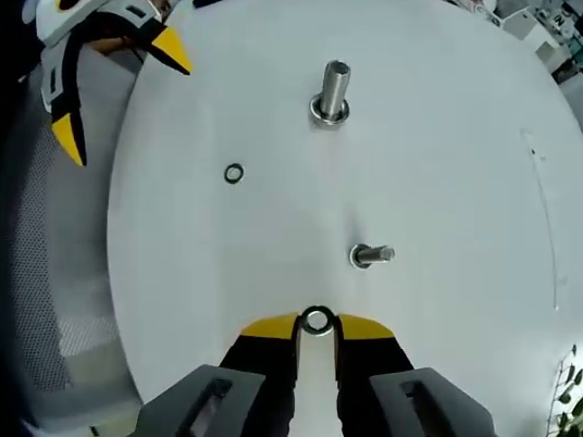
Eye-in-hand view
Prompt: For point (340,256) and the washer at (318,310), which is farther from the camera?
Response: point (340,256)

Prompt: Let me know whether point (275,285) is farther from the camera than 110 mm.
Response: yes

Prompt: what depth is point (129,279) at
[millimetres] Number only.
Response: 176

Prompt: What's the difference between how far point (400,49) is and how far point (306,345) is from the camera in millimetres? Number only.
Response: 61

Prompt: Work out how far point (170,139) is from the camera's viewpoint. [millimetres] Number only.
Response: 202

